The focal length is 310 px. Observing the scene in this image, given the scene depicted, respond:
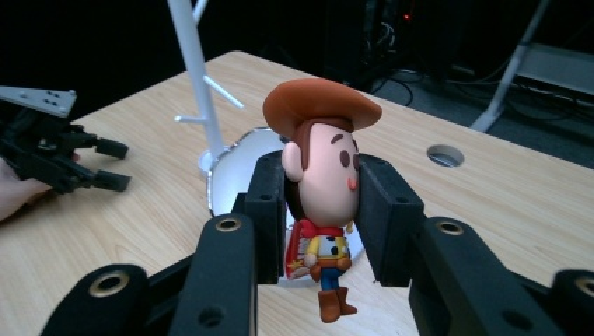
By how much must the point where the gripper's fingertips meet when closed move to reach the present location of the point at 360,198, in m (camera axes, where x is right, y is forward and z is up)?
(0.011, -0.017, -0.003)

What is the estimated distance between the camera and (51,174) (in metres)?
0.34

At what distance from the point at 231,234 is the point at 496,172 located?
16.99 inches

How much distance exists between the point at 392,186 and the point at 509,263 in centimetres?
30.8

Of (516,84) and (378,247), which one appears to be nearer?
(378,247)

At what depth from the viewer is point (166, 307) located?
6.1 cm

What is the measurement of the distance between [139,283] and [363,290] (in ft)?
0.90

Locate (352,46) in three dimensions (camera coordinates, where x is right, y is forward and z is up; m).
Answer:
(0.281, 1.527, 0.608)

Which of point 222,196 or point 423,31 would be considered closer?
point 222,196

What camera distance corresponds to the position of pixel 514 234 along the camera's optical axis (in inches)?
12.95

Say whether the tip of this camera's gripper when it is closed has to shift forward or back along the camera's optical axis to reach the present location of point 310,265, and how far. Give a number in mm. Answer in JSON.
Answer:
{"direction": "back", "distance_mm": 27}

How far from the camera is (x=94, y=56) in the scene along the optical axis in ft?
3.03

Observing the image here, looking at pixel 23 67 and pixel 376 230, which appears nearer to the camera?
pixel 376 230

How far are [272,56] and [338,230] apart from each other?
1571mm

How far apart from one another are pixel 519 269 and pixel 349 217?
30.4cm

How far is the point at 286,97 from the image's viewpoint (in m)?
0.10

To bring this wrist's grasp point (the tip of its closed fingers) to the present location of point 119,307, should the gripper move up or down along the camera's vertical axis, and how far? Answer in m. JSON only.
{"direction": "down", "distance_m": 0.016}

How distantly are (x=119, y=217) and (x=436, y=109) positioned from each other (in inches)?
62.83

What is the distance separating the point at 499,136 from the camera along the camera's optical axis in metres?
1.43

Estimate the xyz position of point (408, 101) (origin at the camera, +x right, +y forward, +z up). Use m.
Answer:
(0.612, 1.663, 0.363)

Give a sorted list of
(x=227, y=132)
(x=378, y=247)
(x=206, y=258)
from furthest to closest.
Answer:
(x=227, y=132)
(x=378, y=247)
(x=206, y=258)

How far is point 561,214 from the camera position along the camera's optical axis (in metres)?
0.34

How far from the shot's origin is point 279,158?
10.0 centimetres

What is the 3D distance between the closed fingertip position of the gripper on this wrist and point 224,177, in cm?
22.0

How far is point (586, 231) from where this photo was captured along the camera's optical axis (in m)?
0.33

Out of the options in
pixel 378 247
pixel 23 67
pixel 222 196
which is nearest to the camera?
pixel 378 247

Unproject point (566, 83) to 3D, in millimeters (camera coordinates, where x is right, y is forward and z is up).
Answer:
(1106, 1238, 346)
